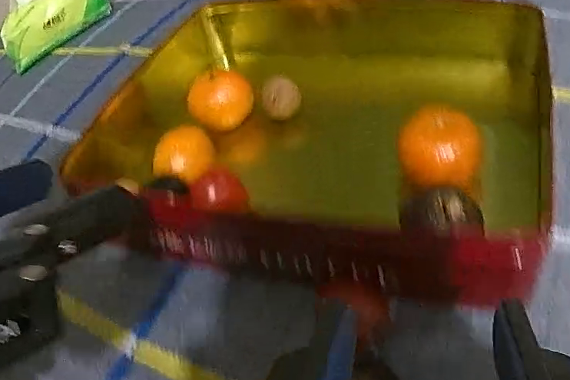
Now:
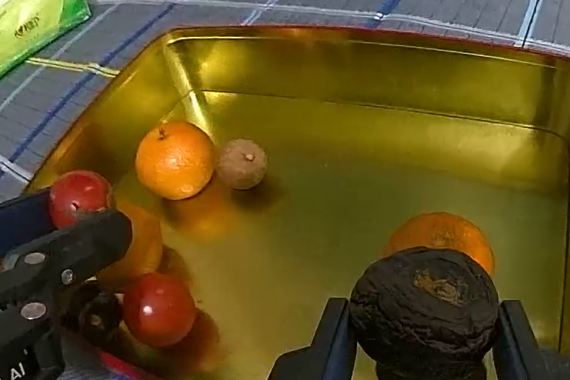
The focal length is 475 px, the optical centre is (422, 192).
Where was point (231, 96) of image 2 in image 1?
[257, 56]
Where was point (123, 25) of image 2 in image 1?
[144, 17]
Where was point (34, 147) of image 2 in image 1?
[76, 114]
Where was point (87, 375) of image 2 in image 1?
[147, 269]
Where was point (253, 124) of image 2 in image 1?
[279, 76]
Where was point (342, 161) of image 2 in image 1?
[357, 96]
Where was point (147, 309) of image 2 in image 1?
[210, 194]
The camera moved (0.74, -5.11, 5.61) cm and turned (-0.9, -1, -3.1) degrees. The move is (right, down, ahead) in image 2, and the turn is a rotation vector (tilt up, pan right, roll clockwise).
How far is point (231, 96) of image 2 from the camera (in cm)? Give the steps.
Match in image 1: (257, 56)
Lens distortion: too large to triangulate
Depth ~ 26.9 cm
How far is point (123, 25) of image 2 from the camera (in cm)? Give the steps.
Match in image 1: (144, 17)
Lens distortion: too large to triangulate
Depth ~ 35.9 cm
